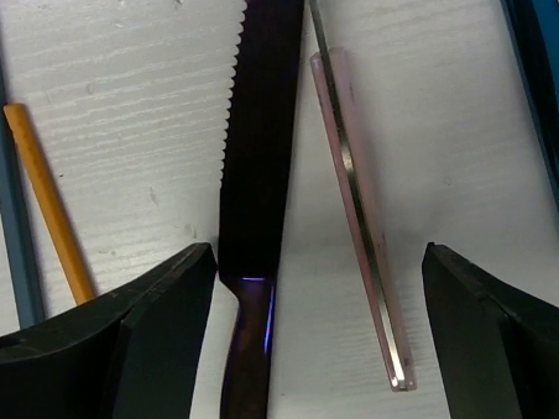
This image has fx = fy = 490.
pixel of the orange chopstick = 50,203
dark purple serrated knife pixel = 261,140
pink chopstick pixel = 358,228
the teal handle located at 549,92 depth from viewpoint = 13 cm
the point at 48,338 camera depth = 8 cm
